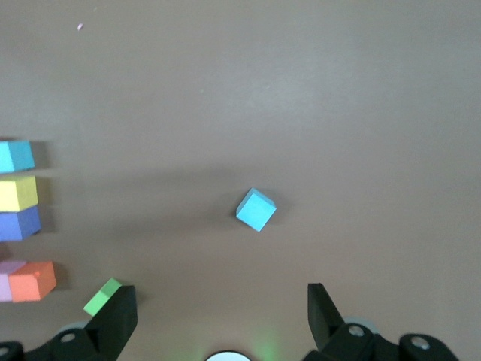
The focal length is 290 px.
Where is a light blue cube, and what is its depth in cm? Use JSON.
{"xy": [256, 208], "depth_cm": 59.7}
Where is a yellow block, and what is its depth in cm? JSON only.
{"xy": [17, 189], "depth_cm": 58.6}
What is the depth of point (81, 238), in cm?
66.5
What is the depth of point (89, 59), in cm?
59.0
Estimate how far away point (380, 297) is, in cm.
70.3
